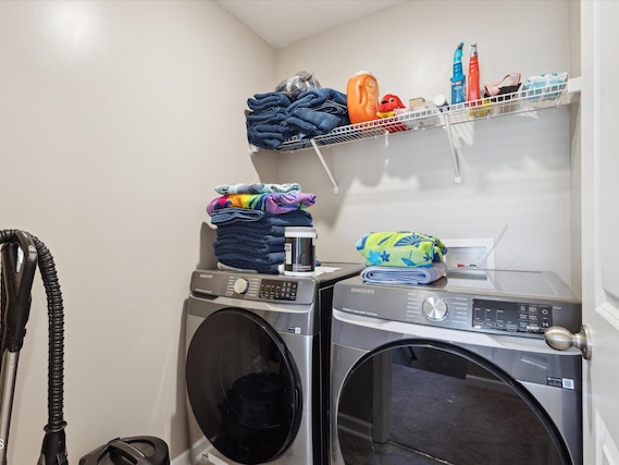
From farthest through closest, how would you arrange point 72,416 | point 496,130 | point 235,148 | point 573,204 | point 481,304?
point 235,148 > point 496,130 > point 573,204 > point 72,416 > point 481,304

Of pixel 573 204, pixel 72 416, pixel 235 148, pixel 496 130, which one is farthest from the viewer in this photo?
pixel 235 148

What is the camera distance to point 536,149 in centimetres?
147

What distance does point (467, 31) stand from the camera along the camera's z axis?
5.28ft

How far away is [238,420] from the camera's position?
1.30 metres

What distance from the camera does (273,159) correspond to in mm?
2153

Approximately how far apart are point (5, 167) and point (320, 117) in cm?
120

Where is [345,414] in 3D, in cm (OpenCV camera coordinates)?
(11, 59, 109)

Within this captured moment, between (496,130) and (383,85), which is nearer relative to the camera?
(496,130)

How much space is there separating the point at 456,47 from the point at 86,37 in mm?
1596

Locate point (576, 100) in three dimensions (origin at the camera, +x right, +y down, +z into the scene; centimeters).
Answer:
(95, -47, 123)

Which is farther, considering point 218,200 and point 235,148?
point 235,148

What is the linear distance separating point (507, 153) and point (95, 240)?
1.75 meters

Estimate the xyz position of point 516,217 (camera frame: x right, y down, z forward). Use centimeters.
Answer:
(91, -7, 151)

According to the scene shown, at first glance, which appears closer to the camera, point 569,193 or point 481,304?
point 481,304

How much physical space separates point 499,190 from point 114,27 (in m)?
1.75

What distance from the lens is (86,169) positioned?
1.16 metres

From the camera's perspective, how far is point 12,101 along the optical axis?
3.22ft

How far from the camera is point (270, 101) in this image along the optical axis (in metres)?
1.74

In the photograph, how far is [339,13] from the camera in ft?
6.10

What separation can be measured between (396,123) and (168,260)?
121 cm

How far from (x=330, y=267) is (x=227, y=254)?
1.62ft

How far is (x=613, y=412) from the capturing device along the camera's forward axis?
1.58 feet
